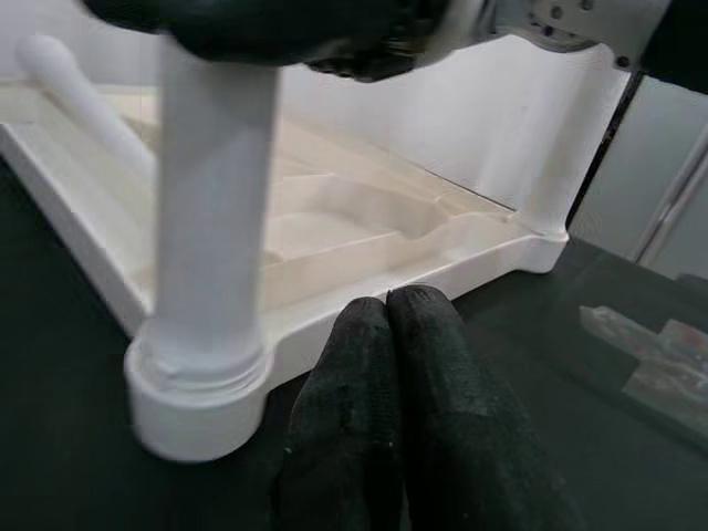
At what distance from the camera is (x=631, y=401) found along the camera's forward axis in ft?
0.879

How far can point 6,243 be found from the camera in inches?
10.52

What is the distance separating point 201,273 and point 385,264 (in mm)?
184

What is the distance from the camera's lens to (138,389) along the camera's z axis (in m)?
0.157

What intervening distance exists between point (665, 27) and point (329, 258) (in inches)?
7.26

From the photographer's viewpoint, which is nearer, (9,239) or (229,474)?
(229,474)

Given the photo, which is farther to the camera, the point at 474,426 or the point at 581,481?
the point at 581,481

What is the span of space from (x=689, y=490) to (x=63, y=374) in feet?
0.965

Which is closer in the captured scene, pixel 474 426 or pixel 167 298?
pixel 474 426

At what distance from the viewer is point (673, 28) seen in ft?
0.559

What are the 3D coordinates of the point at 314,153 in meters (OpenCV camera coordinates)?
(-0.043, -0.115, 0.457)

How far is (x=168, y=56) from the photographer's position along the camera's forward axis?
4.43 inches

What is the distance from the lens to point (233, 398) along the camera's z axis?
0.163m

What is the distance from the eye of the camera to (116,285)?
8.31 inches

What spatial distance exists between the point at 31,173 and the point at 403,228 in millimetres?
265

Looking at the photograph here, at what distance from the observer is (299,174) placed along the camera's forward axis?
0.396 metres

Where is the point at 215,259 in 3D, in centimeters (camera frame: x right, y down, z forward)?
(-4.5, -0.2, 14.2)

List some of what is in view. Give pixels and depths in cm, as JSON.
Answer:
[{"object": "socket", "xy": [200, 382], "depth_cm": 15.7}]
